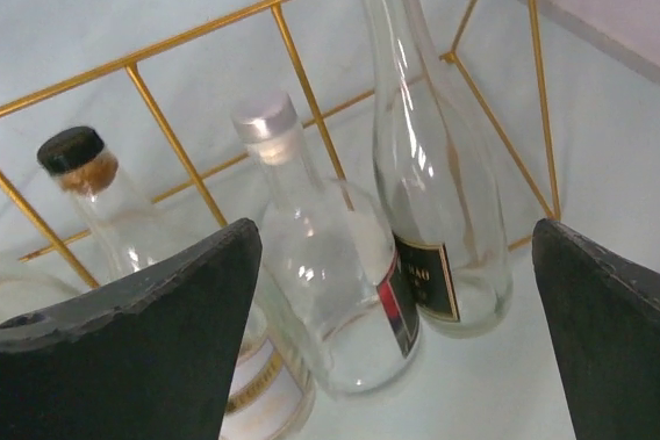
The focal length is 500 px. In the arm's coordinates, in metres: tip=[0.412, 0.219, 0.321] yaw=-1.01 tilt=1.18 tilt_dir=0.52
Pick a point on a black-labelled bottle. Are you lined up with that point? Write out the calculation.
Black-labelled bottle: pixel (328, 254)
Where the gripper would land, going straight down: (370, 272)
Error right in the image ≈ -0.026 m
Error up in the image ≈ 0.011 m
Image right, in the arm's axes = (cos(yaw), sin(yaw)) = (cos(-1.01), sin(-1.01)) = (0.532, -0.847)
Image up, in the arm's axes = (-sin(yaw), cos(yaw)) = (0.847, 0.532)
Move = error right × image right + error up × image up = -0.026 × (0.532, -0.847) + 0.011 × (0.847, 0.532) = (-0.005, 0.028) m
Goal = tip + move = (0.412, 0.219) + (-0.005, 0.028) = (0.407, 0.247) m
Length of the move = √((-0.005)² + 0.028²) = 0.028 m
Lined up (within 0.02 m)? 0.028 ≥ 0.02, so no
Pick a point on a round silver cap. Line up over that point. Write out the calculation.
Round silver cap: pixel (263, 117)
Where the gripper would land, going straight down: (370, 272)
Error right in the image ≈ -0.059 m
Error up in the image ≈ 0.072 m
Image right, in the arm's axes = (cos(yaw), sin(yaw)) = (cos(-1.01), sin(-1.01)) = (0.532, -0.847)
Image up, in the arm's axes = (-sin(yaw), cos(yaw)) = (0.847, 0.532)
Move = error right × image right + error up × image up = -0.059 × (0.532, -0.847) + 0.072 × (0.847, 0.532) = (0.030, 0.088) m
Goal = tip + move = (0.412, 0.219) + (0.030, 0.088) = (0.442, 0.307) m
Length of the move = √(0.030² + 0.088²) = 0.093 m
Lined up already (within 0.02 m)? 0.093 ≥ 0.02, so no
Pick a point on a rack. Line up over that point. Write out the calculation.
Rack: pixel (143, 53)
Where the gripper would land, going straight down: (370, 272)
Error right in the image ≈ -0.126 m
Error up in the image ≈ 0.109 m
Image right, in the arm's axes = (cos(yaw), sin(yaw)) = (cos(-1.01), sin(-1.01)) = (0.532, -0.847)
Image up, in the arm's axes = (-sin(yaw), cos(yaw)) = (0.847, 0.532)
Move = error right × image right + error up × image up = -0.126 × (0.532, -0.847) + 0.109 × (0.847, 0.532) = (0.025, 0.165) m
Goal = tip + move = (0.412, 0.219) + (0.025, 0.165) = (0.437, 0.384) m
Length of the move = √(0.025² + 0.165²) = 0.167 m
Lined up already (within 0.02 m)? 0.167 ≥ 0.02, so no
